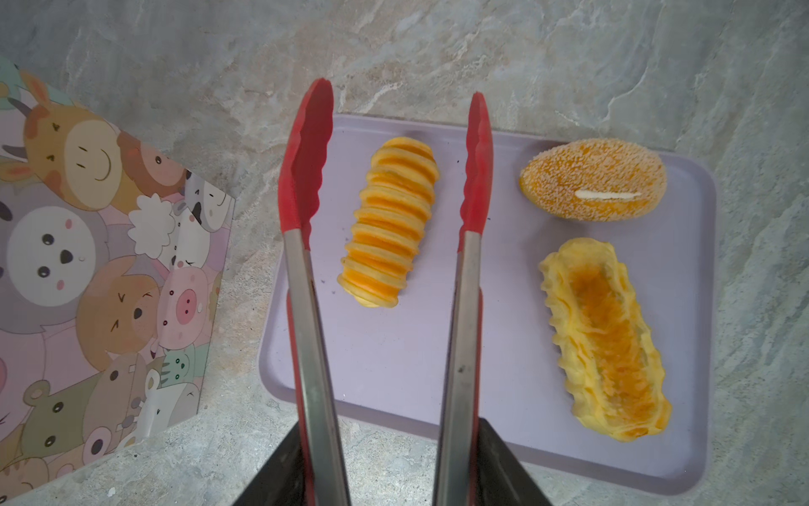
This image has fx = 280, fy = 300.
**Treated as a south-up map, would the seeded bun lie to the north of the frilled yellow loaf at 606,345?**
no

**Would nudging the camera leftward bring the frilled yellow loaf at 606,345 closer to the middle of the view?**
no

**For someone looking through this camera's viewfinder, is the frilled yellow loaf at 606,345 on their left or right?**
right

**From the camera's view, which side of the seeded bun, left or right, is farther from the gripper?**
right

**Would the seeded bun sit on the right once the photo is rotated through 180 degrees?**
no

